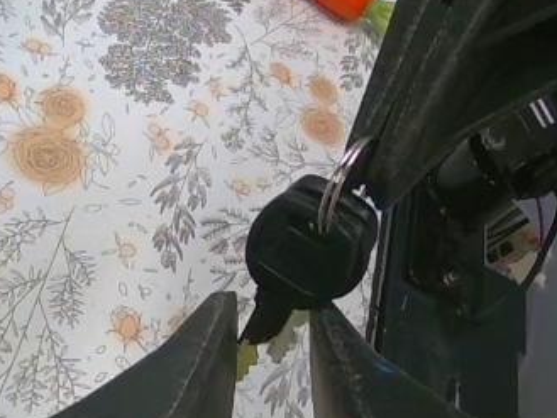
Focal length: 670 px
(1) Estimate the true distance between pixel 29,415 and the key at pixel 308,249. In inches, please. Format: JSON
Solution: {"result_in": 10.0}
(2) Tell me the distance from the camera to the key at pixel 308,249. In inches, please. Format: JSON
Solution: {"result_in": 5.2}
(3) I'm wondering how far pixel 534,33 is from pixel 192,53. In inches, please. Format: JSON
Solution: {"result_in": 14.9}
(4) What's the distance to pixel 200,192 from the camera position in inches? Format: JSON
Solution: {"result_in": 17.6}
(5) Depth to pixel 170,264, please. In inches, please. Format: JSON
Solution: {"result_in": 16.0}
(6) ok so pixel 29,415 and pixel 29,49, which one is further away from the camera in this shot
Format: JSON
Solution: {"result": "pixel 29,49"}
(7) Give the depth of pixel 534,33 relative to the camera. In inches, please. Format: JSON
Solution: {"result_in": 6.4}
